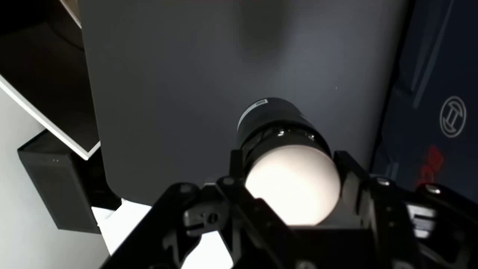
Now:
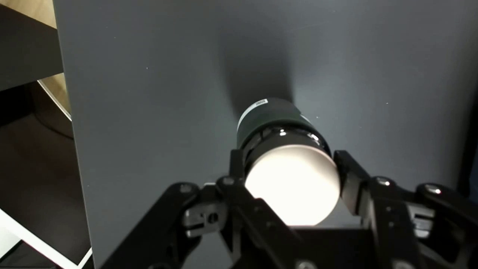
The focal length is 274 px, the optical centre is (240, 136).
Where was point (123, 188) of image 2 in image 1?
[118, 53]
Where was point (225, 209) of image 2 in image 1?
on the gripper
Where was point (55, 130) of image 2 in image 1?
[66, 36]
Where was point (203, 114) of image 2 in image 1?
out of view
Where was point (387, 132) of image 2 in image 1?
[337, 12]
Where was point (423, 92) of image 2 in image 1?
out of view
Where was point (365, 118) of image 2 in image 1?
out of view
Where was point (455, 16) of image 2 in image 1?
out of view
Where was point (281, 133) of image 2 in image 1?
moved
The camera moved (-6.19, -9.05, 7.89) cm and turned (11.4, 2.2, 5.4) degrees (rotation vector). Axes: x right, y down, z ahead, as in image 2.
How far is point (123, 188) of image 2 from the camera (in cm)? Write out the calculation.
Same point in image 1: (118, 53)
Lens distortion: small
Without the rotation = (118, 53) rotated by (-11.4, -2.2, -5.4) degrees = (105, 121)
Shift in y = 121 - 188 = -67 px
Pixels from centre = 121 - 136 = -15 px
Depth = (focal length * move down - pixels from centre * move ahead) / shift = (274 * (-9.05) - (-15) * 7.89) / (-67) = (-2479.7 - (-118.35)) / (-67) = -2361.35 / (-67) = 35.2 cm
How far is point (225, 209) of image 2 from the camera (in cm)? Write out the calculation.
Same point in image 1: it moves with the camera, so can't triangulate
Depth by eye ~ 11.2 cm
